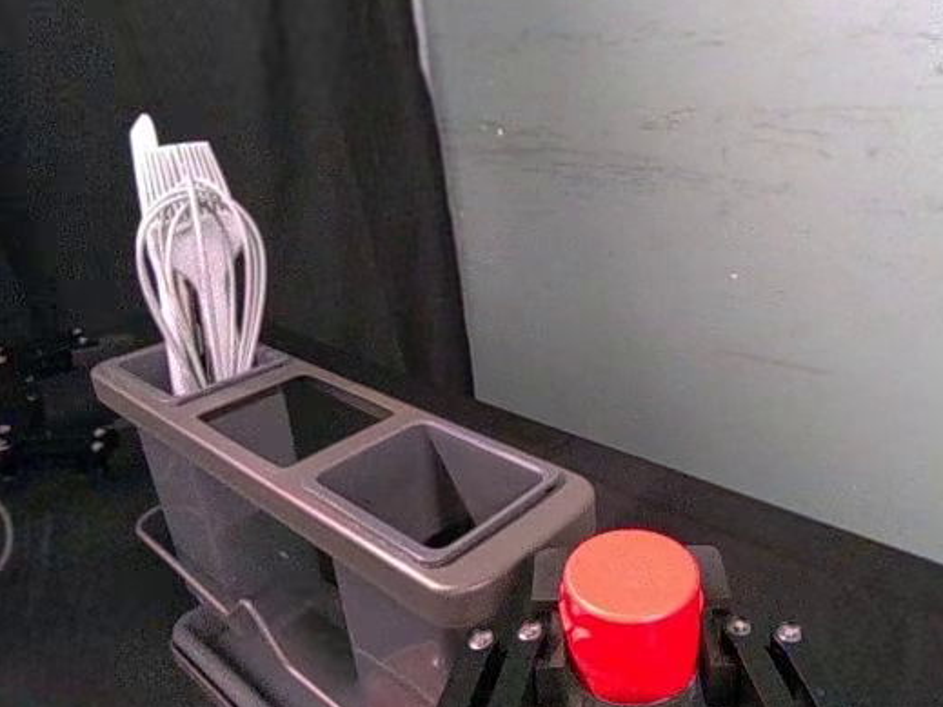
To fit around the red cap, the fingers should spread 25 millimeters.
